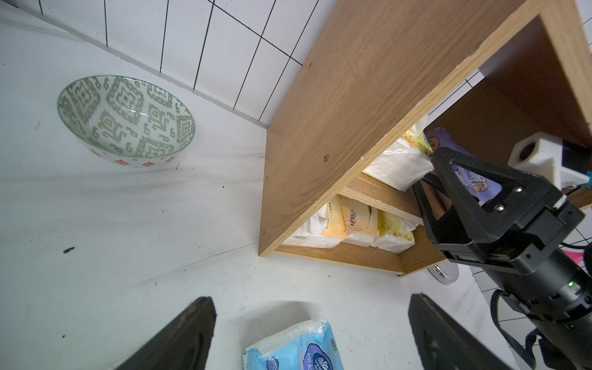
How much up-down offset separates the patterned bowl @ 134,125 from the TCP's approach line in the tool frame (centimetres)?
up by 3.2

In order to align with the patterned bowl @ 134,125, should the arm translate left or right?
left

How close are the fingertips to the light blue pack @ 303,347, distance-wise (centimetres)? Number only.
17.5

how far ahead along the gripper direction is the patterned bowl @ 134,125
Answer in centimetres. Number only.
21.3

